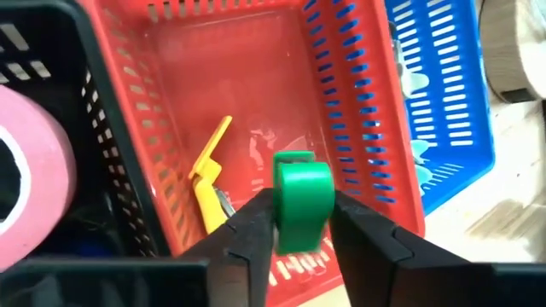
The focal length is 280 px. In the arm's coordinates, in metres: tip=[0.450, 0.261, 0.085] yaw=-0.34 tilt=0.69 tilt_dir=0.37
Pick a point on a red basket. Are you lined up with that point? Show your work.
Red basket: pixel (240, 95)
Spot straight below the gripper: (238, 195)
Offset right in the picture ≈ -0.002 m
Offset up in the picture ≈ 0.058 m
Picture right, in the arm's axes = (cos(yaw), sin(yaw)) = (cos(-0.34), sin(-0.34)) = (0.943, -0.333)
Picture up, in the arm's axes = (-sin(yaw), cos(yaw)) = (0.333, 0.943)
Move = offset right × picture right + offset up × picture up = -0.002 × (0.943, -0.333) + 0.058 × (0.333, 0.943) = (0.017, 0.055) m
Goal = tip + move = (0.450, 0.261) + (0.017, 0.055) = (0.467, 0.316) m
Length of the move = √(0.017² + 0.055²) = 0.058 m
Lined up (within 0.02 m)? 0.058 ≥ 0.02, so no
